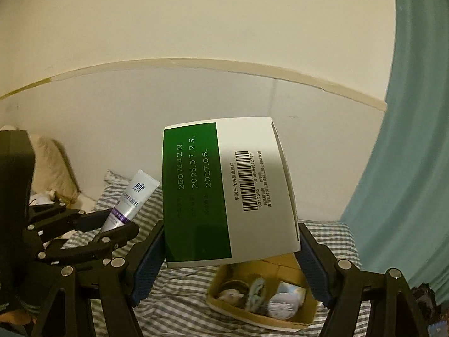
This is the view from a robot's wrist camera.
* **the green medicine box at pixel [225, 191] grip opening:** 7.2 centimetres
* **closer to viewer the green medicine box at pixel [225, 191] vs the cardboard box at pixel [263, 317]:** the green medicine box
